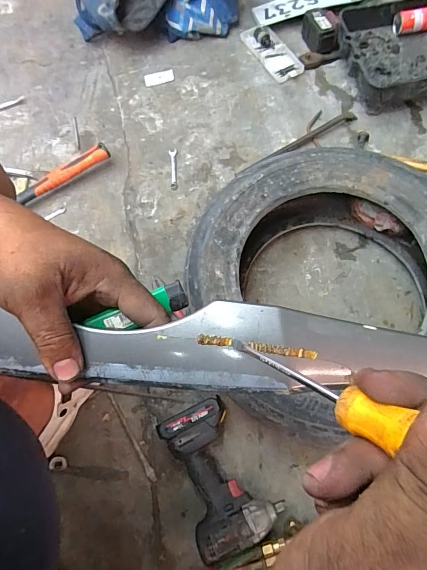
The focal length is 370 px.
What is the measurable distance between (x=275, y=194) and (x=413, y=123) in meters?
0.537

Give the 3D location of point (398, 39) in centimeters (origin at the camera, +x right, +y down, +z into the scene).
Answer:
(52.2, -69.1, 97.4)

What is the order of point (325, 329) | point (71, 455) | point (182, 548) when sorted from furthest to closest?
point (71, 455) > point (182, 548) > point (325, 329)

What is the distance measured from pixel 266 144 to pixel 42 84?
2.186 feet

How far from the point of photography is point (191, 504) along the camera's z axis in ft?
2.109

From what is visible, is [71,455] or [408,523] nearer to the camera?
[408,523]

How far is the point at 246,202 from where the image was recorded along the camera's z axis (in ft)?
2.207

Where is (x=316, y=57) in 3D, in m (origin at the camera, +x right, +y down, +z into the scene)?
(0.300, -0.659, 1.026)

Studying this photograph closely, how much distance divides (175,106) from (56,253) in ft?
2.906

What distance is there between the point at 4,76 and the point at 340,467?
4.378 feet

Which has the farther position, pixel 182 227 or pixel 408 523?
pixel 182 227

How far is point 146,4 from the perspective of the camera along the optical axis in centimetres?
101.8

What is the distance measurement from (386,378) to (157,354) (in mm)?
161

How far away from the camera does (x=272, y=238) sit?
31.11 inches

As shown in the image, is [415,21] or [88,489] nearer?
[88,489]

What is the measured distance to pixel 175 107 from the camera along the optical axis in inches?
39.73

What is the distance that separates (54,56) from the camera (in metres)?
1.140

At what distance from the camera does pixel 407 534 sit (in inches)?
4.08

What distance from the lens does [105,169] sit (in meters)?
0.948

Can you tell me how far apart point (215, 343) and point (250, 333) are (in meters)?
0.025

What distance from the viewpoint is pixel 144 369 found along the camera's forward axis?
10.56 inches

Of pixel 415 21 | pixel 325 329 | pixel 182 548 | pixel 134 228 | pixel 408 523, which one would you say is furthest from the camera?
pixel 415 21

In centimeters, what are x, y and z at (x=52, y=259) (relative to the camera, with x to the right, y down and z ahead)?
(-10.6, -1.8, 25.6)
